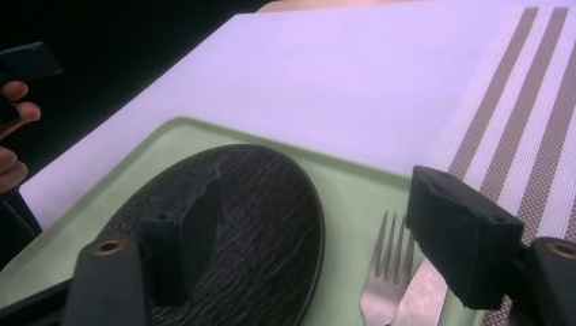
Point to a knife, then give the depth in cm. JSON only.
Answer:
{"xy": [419, 299], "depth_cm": 16.1}

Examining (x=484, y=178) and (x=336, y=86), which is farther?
(x=336, y=86)

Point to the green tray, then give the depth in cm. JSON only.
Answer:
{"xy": [204, 133], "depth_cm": 35.0}

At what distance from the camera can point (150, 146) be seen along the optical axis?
14.57 inches

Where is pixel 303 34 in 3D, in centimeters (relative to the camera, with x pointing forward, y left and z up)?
(44.0, -2.4, 19.2)

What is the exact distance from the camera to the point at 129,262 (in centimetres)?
5.9

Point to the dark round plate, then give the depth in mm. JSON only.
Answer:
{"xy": [231, 224], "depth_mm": 234}

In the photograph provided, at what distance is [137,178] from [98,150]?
0.14 meters

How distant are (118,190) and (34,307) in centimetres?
30.8

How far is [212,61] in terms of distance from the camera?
48.5cm

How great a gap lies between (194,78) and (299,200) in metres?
0.34

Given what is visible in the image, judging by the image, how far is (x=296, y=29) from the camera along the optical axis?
1.505 feet

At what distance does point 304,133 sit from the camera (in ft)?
0.97

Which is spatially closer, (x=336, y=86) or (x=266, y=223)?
(x=266, y=223)

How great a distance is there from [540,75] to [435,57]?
0.297 ft

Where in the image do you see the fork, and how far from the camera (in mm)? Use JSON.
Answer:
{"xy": [382, 270], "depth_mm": 180}

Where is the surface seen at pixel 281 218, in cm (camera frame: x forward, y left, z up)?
(21.5, 0.4, -4.0)

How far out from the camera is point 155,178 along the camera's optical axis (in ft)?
0.96

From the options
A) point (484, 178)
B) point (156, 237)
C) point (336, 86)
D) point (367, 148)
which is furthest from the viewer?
point (336, 86)

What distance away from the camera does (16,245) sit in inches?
12.44

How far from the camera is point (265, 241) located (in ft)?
0.69
